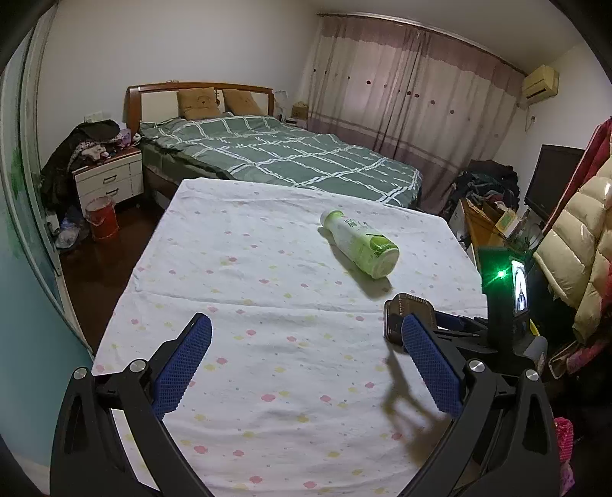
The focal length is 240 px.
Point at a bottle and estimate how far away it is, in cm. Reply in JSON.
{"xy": [360, 245], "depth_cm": 32.6}
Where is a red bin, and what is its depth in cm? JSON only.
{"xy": [101, 222], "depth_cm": 114.6}
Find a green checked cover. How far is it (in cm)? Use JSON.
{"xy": [287, 157], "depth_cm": 141.3}
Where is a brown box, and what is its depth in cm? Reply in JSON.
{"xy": [406, 306], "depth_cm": 26.2}
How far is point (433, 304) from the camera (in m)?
0.315
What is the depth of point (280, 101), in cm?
284.4
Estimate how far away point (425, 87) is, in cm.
213.7
